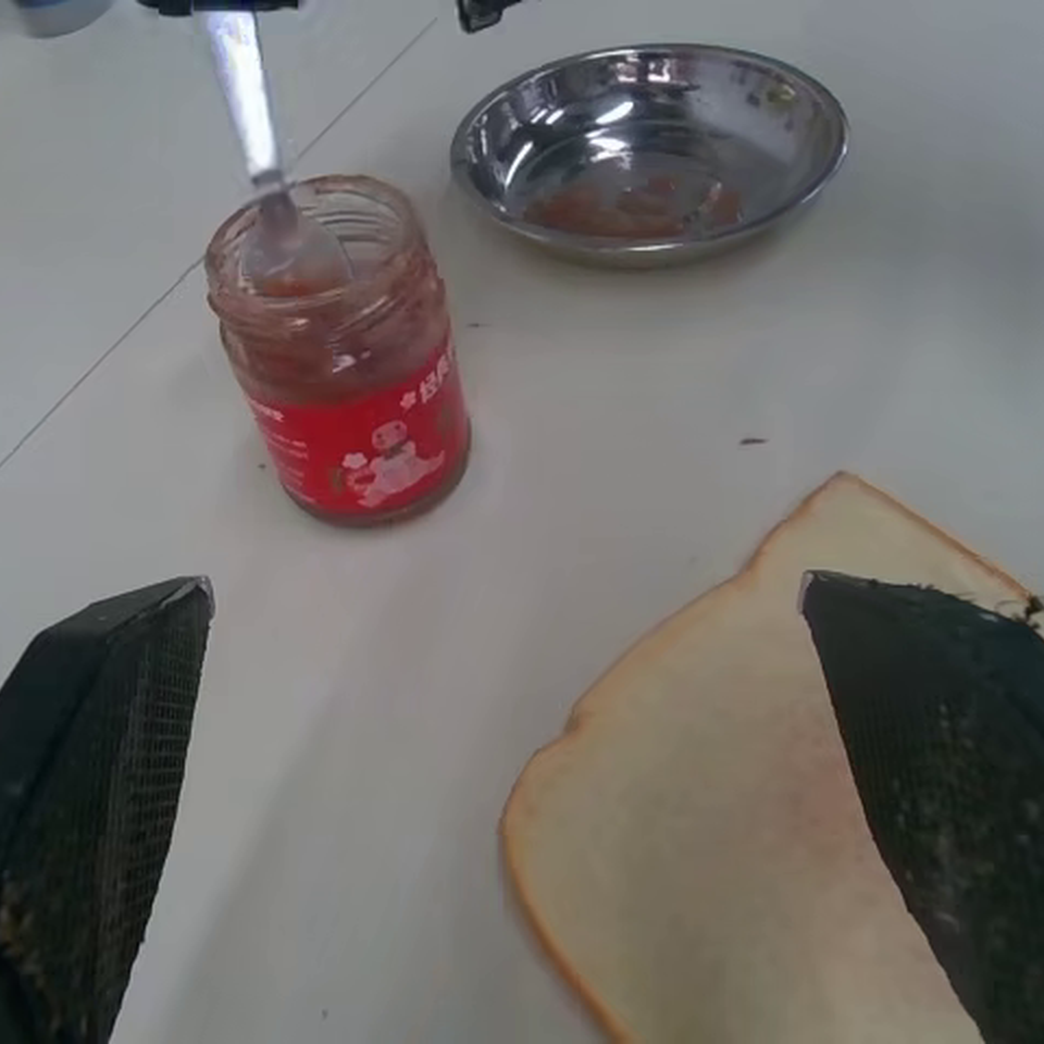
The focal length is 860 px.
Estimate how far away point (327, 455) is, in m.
0.218
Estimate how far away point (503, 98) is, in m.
0.341
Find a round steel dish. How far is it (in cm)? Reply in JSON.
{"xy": [818, 162], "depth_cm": 29.7}
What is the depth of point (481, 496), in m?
0.248
